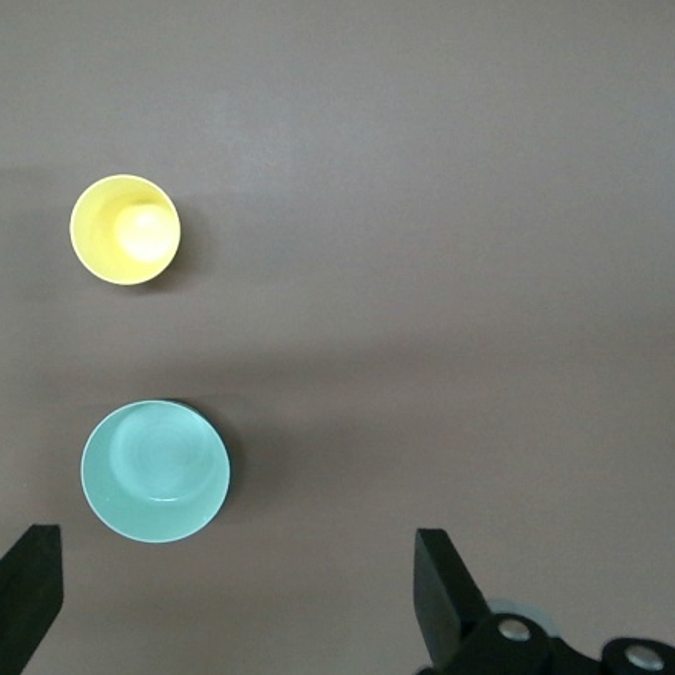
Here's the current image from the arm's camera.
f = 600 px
**Point to a bowl, then give the depth in mm.**
(154,472), 518 mm

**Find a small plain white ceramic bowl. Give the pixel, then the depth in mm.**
This photo doesn't show any small plain white ceramic bowl.

**Locate any cup with one point.**
(124,230)

